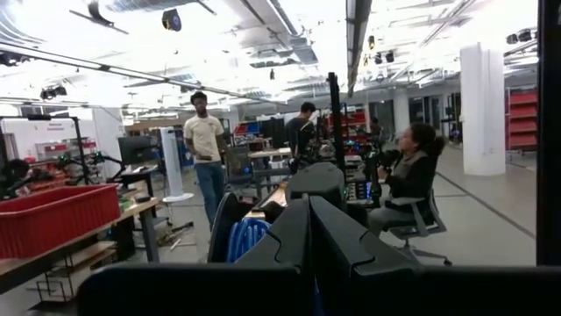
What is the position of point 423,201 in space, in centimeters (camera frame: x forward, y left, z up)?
(229.9, -115.2, -33.4)

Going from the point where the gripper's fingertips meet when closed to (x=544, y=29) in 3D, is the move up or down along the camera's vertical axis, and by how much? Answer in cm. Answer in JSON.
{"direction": "up", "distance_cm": 25.7}

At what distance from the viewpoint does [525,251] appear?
2627 mm

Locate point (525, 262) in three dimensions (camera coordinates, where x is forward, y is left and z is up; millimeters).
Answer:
(2473, -2143, -895)

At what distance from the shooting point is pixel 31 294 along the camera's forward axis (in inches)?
75.88

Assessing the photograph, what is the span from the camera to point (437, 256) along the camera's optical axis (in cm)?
265.6

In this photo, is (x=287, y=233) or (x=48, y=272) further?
(x=48, y=272)

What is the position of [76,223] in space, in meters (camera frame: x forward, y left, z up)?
(1.411, 1.032, -0.316)

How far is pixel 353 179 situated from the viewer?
2.821 meters

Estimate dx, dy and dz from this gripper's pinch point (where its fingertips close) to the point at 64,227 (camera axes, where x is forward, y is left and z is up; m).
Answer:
(1.239, 1.056, -0.305)

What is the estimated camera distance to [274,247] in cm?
6.6

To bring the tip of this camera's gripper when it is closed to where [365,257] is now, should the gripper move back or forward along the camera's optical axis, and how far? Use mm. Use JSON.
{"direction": "back", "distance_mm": 48}

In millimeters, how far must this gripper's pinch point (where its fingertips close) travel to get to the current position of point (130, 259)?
3573

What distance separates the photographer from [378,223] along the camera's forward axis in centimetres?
236.1

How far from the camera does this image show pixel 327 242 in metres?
0.078

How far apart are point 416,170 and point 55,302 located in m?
2.735

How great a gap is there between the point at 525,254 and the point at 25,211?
365.7cm

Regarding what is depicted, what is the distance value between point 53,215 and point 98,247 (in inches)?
41.74

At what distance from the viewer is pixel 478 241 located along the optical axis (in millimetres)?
2905

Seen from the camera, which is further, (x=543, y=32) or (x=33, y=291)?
(x=33, y=291)

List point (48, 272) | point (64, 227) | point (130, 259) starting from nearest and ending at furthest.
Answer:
point (64, 227), point (48, 272), point (130, 259)

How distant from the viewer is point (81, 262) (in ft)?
6.494

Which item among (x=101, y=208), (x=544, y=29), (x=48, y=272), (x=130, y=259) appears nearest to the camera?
(x=544, y=29)

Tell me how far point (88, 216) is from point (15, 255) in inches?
12.51

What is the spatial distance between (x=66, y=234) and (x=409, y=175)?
227.8 cm

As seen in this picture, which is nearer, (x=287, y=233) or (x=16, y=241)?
(x=287, y=233)

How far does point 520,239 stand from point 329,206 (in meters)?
3.739
